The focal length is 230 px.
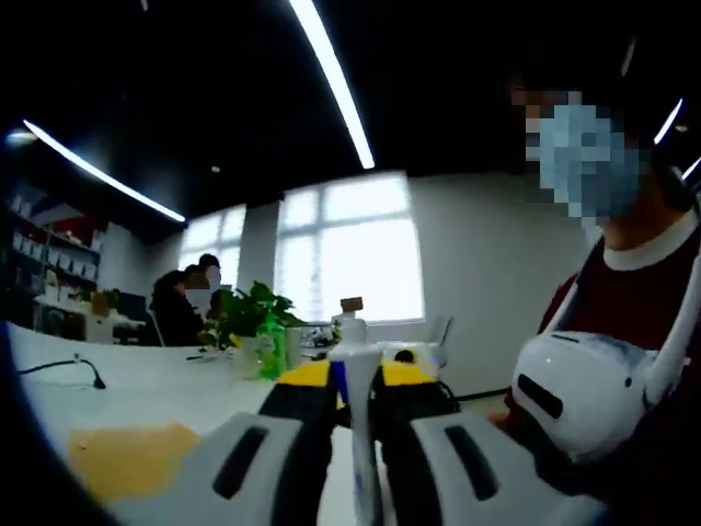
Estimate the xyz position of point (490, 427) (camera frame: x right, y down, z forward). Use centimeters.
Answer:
(4.0, 5.0, 4.6)

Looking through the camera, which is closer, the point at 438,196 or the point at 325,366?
the point at 325,366

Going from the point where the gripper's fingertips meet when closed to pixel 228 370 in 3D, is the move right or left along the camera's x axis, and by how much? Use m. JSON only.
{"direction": "left", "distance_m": 0.477}

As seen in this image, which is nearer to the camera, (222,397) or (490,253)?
(222,397)

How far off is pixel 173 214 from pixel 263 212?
182.3 centimetres

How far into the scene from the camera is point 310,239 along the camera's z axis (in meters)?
2.769

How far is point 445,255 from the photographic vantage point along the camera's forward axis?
2.292 metres

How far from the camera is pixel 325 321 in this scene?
96.74 inches

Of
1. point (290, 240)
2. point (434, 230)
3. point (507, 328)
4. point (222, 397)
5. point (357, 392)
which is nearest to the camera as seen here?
point (357, 392)

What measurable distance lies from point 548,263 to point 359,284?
219.9cm

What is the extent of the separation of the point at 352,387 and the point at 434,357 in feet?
0.573

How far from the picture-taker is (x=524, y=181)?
2.202 m

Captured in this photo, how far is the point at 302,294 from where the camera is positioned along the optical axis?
8.562 ft

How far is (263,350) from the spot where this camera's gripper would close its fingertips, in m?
0.665

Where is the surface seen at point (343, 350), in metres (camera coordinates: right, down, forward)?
(-0.007, 0.042, 0.101)

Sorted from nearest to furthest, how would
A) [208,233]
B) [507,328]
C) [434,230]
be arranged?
1. [507,328]
2. [434,230]
3. [208,233]

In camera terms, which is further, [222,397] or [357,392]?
[222,397]

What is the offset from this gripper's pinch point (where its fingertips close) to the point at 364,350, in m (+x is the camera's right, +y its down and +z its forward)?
(0.006, -0.009, -0.024)

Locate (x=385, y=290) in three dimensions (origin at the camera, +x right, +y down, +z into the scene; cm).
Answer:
(29.0, 31.6, 238.0)

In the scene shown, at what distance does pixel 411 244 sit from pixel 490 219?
972 mm

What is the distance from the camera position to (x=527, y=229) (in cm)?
207.6

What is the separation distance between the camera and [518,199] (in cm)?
218.2

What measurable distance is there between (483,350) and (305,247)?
2344 mm

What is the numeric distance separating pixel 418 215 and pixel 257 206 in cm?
230.3

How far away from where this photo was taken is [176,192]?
2982 mm

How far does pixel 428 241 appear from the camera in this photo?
93.69 inches

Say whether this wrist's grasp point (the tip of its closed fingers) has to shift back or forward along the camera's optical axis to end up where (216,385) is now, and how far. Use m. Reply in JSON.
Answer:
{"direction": "forward", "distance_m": 0.369}
